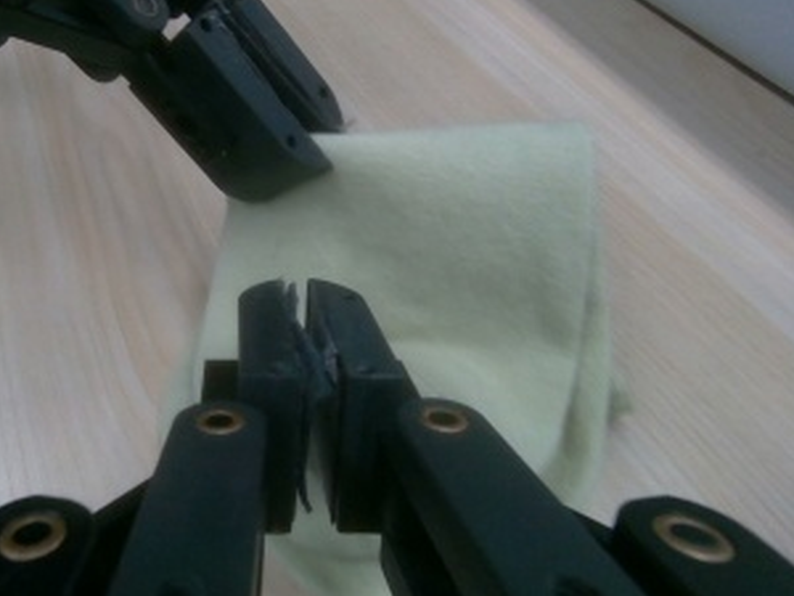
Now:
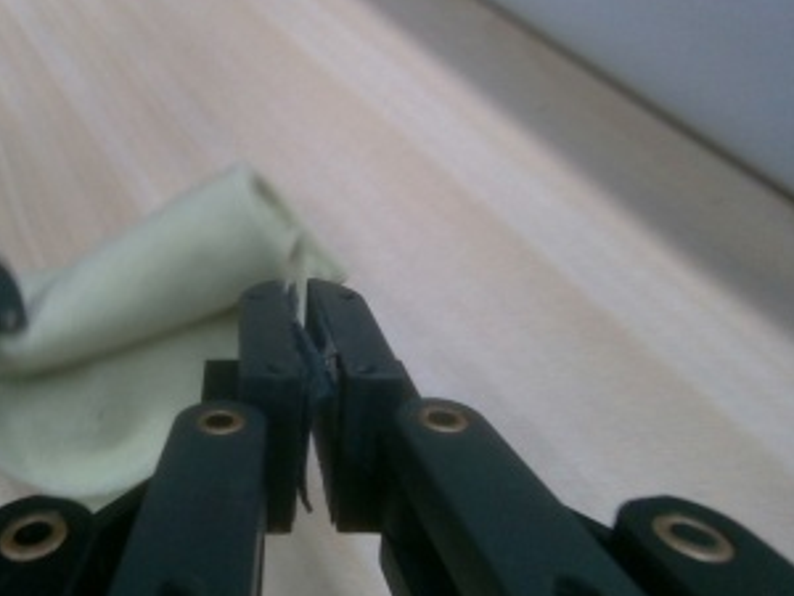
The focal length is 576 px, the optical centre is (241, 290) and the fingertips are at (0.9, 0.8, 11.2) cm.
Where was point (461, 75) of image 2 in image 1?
[658, 108]
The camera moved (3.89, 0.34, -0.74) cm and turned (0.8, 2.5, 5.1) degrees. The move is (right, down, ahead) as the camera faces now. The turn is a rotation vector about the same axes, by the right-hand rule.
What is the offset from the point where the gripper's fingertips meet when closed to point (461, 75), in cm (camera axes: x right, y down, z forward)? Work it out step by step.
Same point in image 1: (658, 108)
Lens distortion: small
With the camera's turn undone = (658, 108) rotated by (-0.8, -2.5, -5.1) degrees = (602, 88)
Parallax in x = 602 − 461 = 141 px
Pixels from centre = 602 − 241 = 361 px
Depth = (focal length × move right − pixels from centre × move ahead) ÷ parallax = (576 × 3.89 − 361 × (-0.74)) ÷ 141 = (2240.64 − (-267.14)) ÷ 141 = 2507.78 ÷ 141 = 17.8 cm
Right of the camera = (x − centre x) × depth ÷ focal length = (461 − 241) × 17.8 ÷ 576 = 6.8 cm
Down from the camera = (y − centre y) × depth ÷ focal length = (75 − 290) × 17.8 ÷ 576 = -6.6 cm
Offset = (right, down, depth) − fingertips = (6.8, -6.6, 17.8) − (0.9, 0.8, 11.2) = (5.9, -7.4, 6.6) cm
If I closed now, would that point be between the fingertips? no
